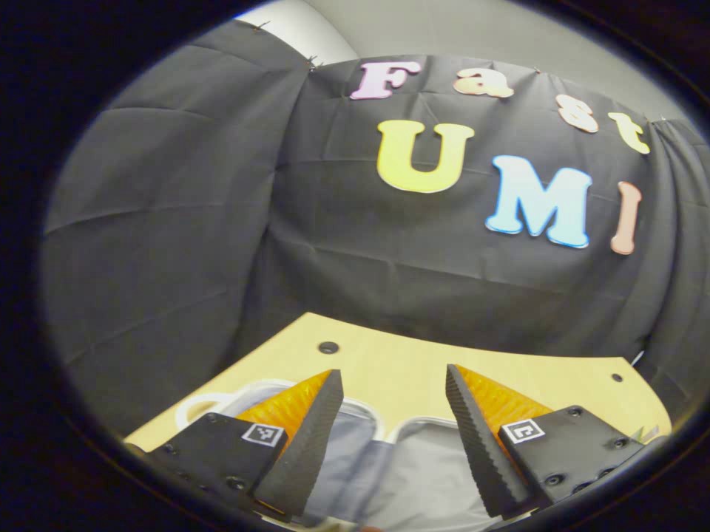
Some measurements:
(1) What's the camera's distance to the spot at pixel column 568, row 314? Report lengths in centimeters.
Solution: 64.3 centimeters.
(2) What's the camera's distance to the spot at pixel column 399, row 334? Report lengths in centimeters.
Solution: 94.1 centimeters.
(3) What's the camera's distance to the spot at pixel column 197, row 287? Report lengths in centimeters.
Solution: 81.6 centimeters.
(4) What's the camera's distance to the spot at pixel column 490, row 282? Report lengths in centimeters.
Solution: 77.3 centimeters.
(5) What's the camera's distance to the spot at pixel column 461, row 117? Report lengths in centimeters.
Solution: 71.1 centimeters.
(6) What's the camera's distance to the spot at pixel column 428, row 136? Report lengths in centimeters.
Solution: 78.5 centimeters.
